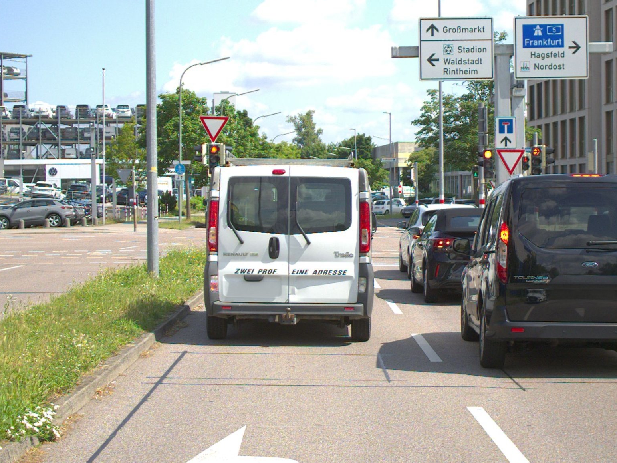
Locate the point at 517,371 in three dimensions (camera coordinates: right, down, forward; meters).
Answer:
(1.98, 1.32, 12.94)

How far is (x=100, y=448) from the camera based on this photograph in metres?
8.65

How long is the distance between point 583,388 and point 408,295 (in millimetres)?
11743

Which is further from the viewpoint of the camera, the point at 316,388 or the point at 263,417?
the point at 316,388

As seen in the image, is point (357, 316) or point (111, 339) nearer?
point (111, 339)

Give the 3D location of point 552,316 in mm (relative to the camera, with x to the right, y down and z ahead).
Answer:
(2168, 746, 12137)

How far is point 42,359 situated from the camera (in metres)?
11.5

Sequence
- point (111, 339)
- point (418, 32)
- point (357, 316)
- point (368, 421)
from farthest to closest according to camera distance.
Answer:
1. point (418, 32)
2. point (357, 316)
3. point (111, 339)
4. point (368, 421)

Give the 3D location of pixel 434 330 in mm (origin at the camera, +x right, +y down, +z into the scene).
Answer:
(1569, 1218, 17013)

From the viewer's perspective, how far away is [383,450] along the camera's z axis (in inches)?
340

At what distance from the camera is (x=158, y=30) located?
22.8 metres

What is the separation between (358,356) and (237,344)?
169 centimetres

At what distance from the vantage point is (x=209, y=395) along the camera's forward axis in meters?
11.0

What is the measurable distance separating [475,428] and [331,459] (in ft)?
5.47

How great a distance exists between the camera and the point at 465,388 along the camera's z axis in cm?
1159

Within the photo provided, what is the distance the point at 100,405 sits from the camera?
411 inches

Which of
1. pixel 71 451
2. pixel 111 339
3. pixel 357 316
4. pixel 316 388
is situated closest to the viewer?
pixel 71 451

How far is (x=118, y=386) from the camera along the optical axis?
11.4 meters

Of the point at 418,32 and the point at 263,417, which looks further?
the point at 418,32

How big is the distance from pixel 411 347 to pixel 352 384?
312 cm

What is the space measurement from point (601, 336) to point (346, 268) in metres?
3.48

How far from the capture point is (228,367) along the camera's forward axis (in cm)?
1308

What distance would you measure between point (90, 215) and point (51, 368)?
67.0m
